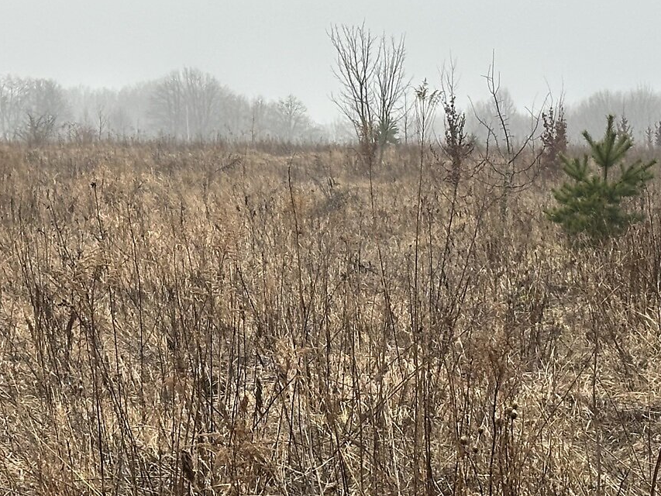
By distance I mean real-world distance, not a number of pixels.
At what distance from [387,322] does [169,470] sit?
4.25ft

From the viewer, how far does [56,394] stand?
363cm

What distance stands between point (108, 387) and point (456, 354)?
6.18 ft

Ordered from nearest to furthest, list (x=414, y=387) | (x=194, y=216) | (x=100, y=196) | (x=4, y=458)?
(x=4, y=458) < (x=414, y=387) < (x=194, y=216) < (x=100, y=196)

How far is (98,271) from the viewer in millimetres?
2963

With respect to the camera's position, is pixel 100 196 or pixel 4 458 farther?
pixel 100 196

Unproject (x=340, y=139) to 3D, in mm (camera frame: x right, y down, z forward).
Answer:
(342, -4023, 30821)

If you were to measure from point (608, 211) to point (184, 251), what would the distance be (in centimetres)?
399

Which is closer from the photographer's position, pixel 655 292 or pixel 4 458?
pixel 4 458

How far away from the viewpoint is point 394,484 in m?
2.63

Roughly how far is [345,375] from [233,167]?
11977 mm

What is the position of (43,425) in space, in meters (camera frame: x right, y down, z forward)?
(-1.20, 0.74, 3.23)

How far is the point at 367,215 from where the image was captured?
1174 centimetres

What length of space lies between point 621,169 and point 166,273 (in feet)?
15.7

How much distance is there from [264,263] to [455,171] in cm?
145

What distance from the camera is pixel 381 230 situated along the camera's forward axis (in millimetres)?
10538

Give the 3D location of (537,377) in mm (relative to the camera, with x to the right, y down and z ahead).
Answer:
(1142, 724, 4464)

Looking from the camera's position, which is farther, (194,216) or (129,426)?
(194,216)

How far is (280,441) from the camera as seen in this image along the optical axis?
10.4 ft

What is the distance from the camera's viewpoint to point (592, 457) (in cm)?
338

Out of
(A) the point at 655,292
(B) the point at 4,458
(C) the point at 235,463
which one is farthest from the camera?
(A) the point at 655,292

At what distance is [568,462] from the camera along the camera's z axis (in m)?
3.10

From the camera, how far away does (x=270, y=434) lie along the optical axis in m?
3.23
